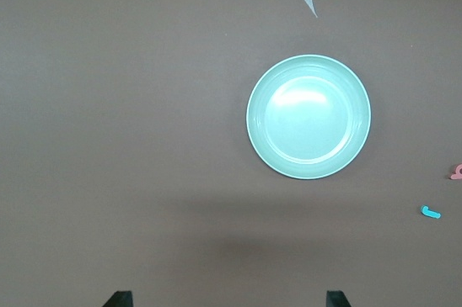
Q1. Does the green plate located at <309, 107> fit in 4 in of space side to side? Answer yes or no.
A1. no

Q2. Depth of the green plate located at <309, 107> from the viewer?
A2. 21.1 in

